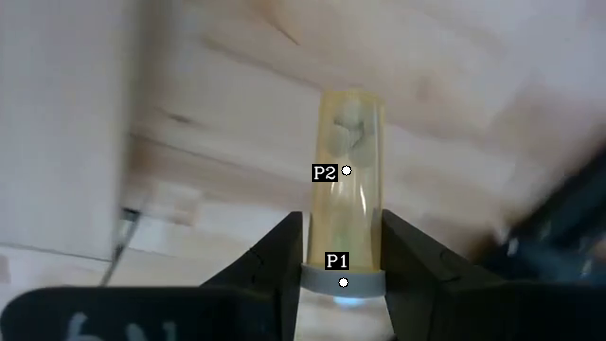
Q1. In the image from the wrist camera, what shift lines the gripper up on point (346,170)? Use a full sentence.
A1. Aligning the claw with point (346,170) in the gripper frame takes 0.001m to the right and 0.023m up.

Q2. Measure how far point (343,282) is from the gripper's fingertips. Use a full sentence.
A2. Distance from the claw tips to point (343,282) is estimated at 0.029m.

